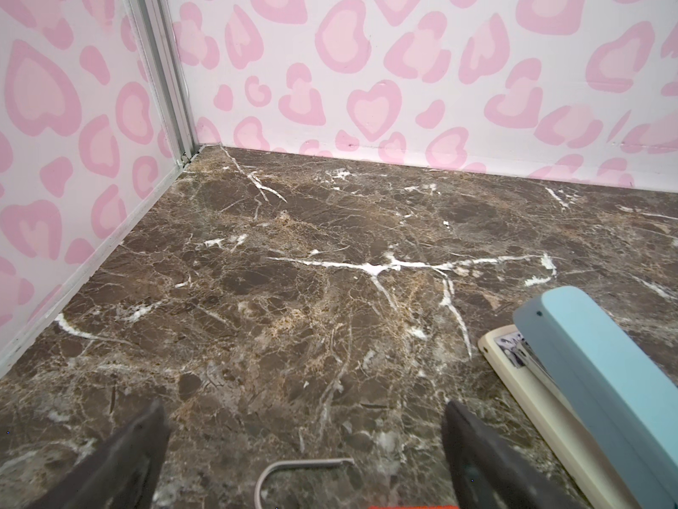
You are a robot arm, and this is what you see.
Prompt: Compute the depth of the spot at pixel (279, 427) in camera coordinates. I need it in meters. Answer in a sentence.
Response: The spot at pixel (279, 427) is at a depth of 0.177 m.

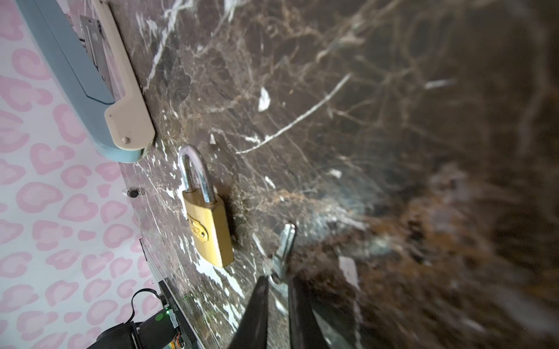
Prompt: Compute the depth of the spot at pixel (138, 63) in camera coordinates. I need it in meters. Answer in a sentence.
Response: The spot at pixel (138, 63) is at a depth of 0.182 m.

